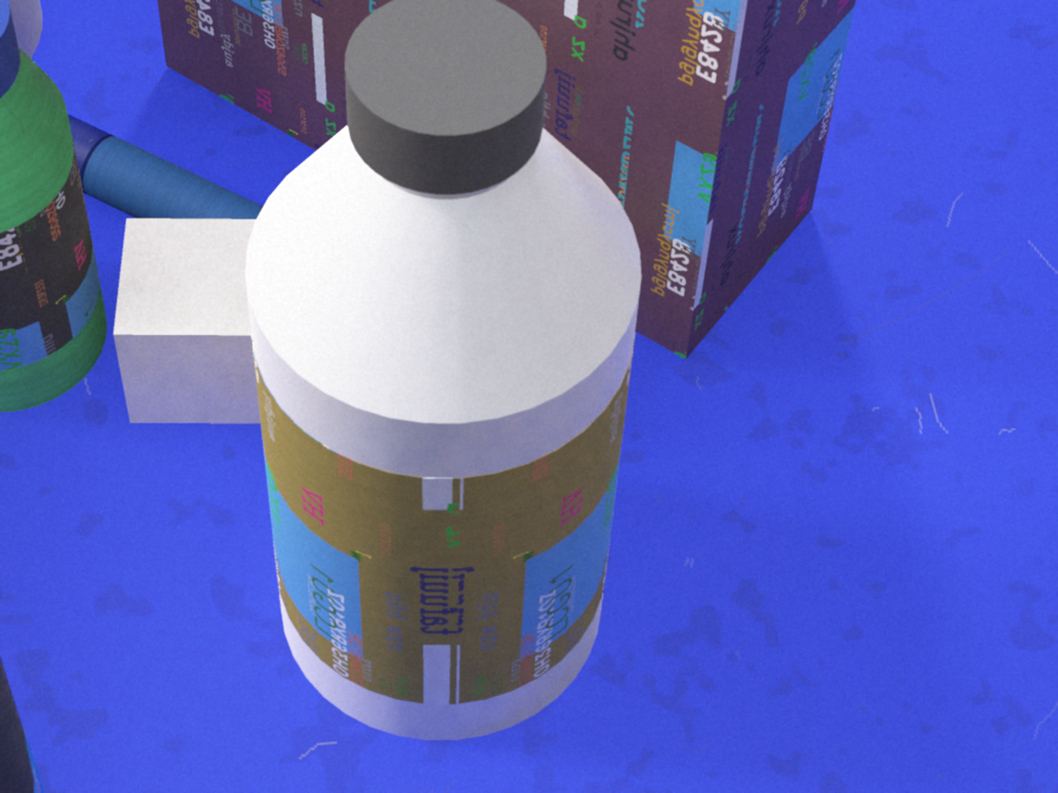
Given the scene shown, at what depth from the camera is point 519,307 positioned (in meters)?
0.345

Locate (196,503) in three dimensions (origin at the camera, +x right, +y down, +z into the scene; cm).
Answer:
(-7.0, 2.3, 46.6)

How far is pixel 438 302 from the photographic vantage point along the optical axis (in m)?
0.341

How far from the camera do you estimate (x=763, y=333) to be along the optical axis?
0.498 metres

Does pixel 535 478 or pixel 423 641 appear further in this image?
pixel 423 641

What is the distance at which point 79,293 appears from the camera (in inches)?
18.34

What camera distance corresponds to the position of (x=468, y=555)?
381mm

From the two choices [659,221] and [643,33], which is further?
[659,221]

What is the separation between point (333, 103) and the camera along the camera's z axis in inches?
19.95

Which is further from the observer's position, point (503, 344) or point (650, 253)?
point (650, 253)

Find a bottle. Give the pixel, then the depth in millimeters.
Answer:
(443, 381), 346 millimeters

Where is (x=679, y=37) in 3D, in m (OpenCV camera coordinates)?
(0.029, -0.068, 0.421)

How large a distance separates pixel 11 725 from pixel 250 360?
0.217m

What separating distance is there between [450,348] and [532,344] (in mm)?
13

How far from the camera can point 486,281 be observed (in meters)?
0.341

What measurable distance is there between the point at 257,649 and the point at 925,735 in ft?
0.441

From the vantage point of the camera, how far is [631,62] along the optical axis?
0.434 m

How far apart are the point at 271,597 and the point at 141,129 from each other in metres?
0.135
